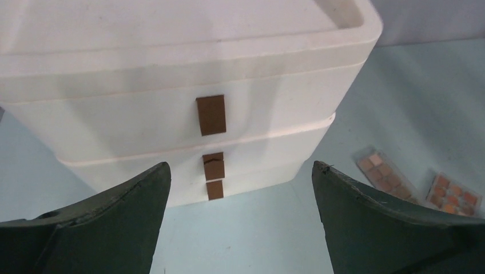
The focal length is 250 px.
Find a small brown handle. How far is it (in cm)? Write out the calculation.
Location: (211, 107)
Edge pixels: (198, 117), (225, 113)
Size in the image = sqrt((225 - 198)^2 + (117 - 113)^2) = 27 px
Actual size: about 2.2 cm
Distance = focal length * actual size / size in the image = 250 * 2.2 / 27 = 20.4 cm
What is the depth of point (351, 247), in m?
0.10
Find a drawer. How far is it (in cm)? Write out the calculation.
Location: (108, 127)
Edge pixels: (35, 133), (341, 99)
Size in the image = sqrt((341 - 35)^2 + (133 - 99)^2) = 308 px
Actual size: about 25.9 cm
Distance = focal length * actual size / size in the image = 250 * 25.9 / 308 = 21.0 cm
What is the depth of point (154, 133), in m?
0.21
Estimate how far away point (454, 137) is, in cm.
45.3
